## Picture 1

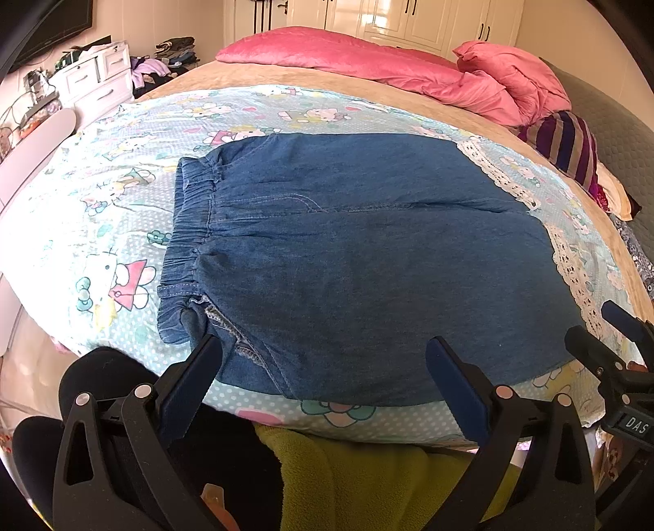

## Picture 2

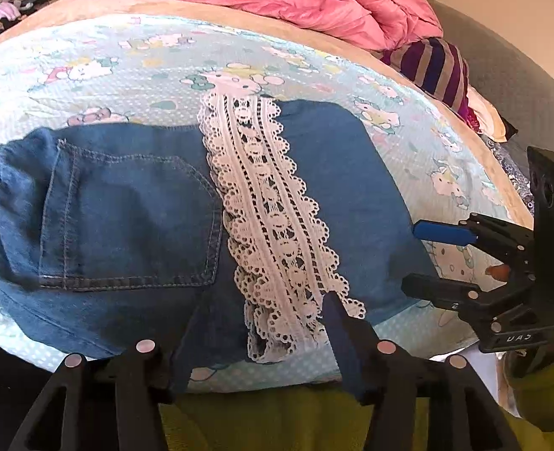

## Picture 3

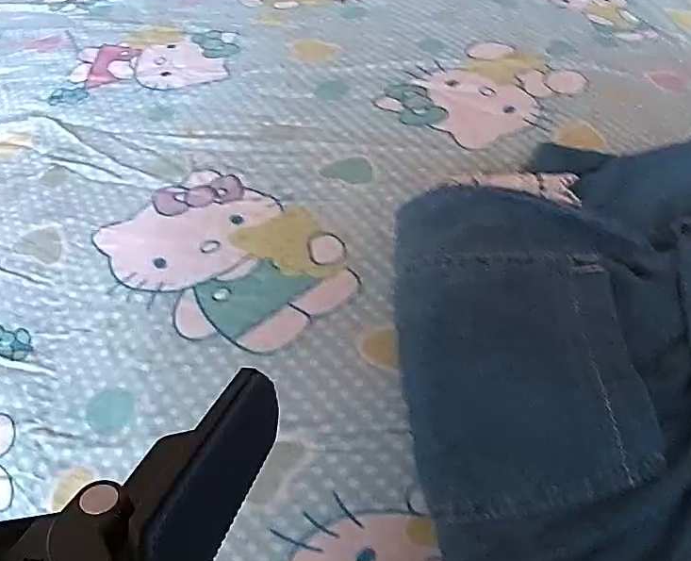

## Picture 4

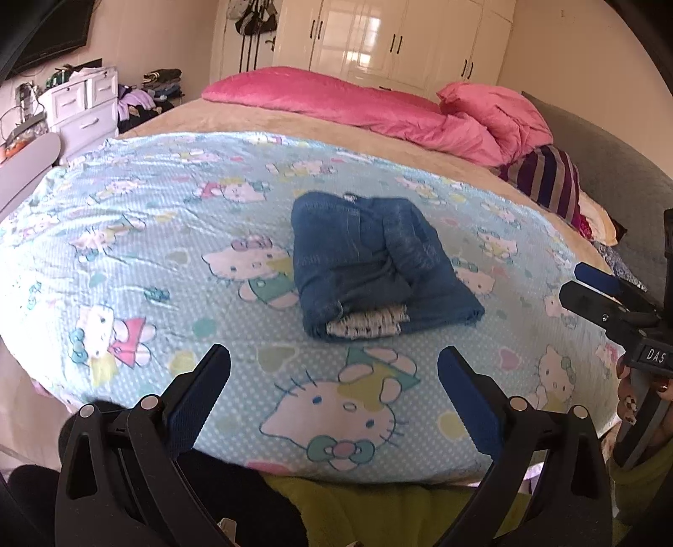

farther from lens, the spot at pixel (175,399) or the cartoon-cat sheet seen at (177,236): the cartoon-cat sheet seen at (177,236)
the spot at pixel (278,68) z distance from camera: 1028 millimetres
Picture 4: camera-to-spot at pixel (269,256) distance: 279 millimetres
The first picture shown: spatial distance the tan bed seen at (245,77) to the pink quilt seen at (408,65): 574 millimetres
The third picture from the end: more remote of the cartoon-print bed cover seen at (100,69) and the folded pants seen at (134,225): the cartoon-print bed cover
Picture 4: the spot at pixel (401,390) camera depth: 195 millimetres
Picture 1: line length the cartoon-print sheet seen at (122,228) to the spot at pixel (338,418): 281 millimetres
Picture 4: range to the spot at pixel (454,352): 99 millimetres
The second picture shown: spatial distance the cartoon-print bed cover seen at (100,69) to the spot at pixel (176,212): 276 millimetres
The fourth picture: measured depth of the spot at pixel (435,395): 193 millimetres
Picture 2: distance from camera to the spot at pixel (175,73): 269 millimetres
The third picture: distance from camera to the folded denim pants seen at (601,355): 185 millimetres
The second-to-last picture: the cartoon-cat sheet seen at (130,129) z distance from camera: 321 millimetres
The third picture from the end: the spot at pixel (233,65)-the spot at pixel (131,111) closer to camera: the spot at pixel (131,111)
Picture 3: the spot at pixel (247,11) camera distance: 403 millimetres
